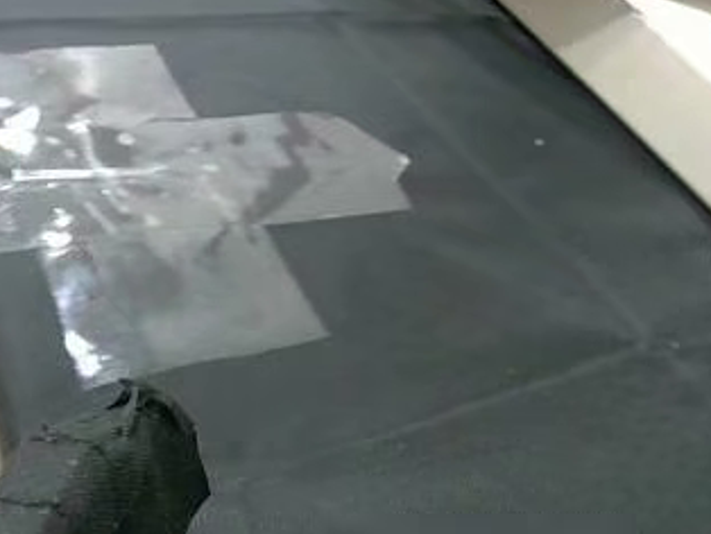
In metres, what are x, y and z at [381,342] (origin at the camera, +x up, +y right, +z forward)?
(-0.019, 0.007, 0.223)

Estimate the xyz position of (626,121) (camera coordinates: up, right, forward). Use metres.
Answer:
(0.053, 0.098, 0.332)

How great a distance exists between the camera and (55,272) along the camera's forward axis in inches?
8.82

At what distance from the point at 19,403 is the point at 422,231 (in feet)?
0.39

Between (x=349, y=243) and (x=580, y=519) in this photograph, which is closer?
(x=580, y=519)

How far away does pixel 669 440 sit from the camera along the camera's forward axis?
0.21 m

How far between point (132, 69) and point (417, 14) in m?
0.13

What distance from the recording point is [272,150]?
28.1 centimetres

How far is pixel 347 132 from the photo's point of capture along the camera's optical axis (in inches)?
11.73

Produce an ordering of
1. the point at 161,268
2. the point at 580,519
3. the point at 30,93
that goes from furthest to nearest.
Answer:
the point at 30,93 → the point at 161,268 → the point at 580,519

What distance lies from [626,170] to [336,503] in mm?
177

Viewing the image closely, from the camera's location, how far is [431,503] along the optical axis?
186mm

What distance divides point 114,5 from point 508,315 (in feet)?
0.62

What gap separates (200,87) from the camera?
303 mm

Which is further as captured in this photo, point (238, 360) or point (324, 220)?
point (324, 220)

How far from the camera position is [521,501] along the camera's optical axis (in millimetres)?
191

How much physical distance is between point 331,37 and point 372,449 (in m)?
0.20

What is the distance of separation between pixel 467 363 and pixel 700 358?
6.6cm

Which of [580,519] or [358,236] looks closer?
[580,519]

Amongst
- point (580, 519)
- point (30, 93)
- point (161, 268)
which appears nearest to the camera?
point (580, 519)

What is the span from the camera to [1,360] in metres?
0.20

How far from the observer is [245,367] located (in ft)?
0.68

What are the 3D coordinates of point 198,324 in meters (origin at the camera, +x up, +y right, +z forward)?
(-0.014, -0.036, 0.218)
